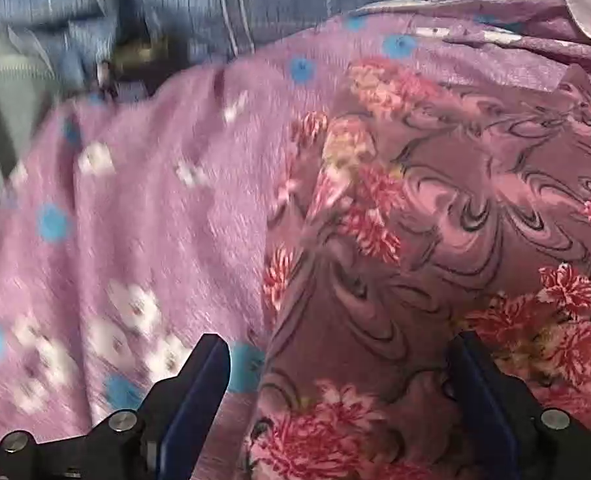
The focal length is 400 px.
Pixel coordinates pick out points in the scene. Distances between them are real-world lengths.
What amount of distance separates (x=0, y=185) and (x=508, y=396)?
0.308m

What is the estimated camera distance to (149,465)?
0.068 metres

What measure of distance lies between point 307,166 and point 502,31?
196 millimetres

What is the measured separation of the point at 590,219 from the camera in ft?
0.401

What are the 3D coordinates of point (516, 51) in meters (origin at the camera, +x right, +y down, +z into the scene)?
(0.141, -0.124, 0.213)

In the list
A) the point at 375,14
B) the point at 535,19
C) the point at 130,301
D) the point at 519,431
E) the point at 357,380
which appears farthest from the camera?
the point at 375,14

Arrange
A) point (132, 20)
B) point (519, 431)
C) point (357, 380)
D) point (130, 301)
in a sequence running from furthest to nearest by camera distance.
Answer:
point (132, 20) → point (130, 301) → point (357, 380) → point (519, 431)

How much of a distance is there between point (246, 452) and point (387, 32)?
0.258 m

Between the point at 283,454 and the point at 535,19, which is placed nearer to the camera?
the point at 283,454

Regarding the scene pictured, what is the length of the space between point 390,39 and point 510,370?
0.726ft

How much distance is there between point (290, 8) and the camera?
272 mm

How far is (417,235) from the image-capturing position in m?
0.130

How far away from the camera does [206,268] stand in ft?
0.545

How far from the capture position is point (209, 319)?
0.152 meters

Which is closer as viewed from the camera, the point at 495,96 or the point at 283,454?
the point at 283,454

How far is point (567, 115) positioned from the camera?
154 millimetres

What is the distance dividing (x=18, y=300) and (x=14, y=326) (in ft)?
0.047

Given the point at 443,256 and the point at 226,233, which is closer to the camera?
the point at 443,256

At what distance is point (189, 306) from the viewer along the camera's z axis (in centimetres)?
15.7

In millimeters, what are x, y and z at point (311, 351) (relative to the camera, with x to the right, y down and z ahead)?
(4, 28, 98)

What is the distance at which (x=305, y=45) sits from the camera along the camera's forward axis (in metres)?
0.265

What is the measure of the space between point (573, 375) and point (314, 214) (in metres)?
0.093

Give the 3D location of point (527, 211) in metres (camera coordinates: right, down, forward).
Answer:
(0.084, -0.010, 0.129)
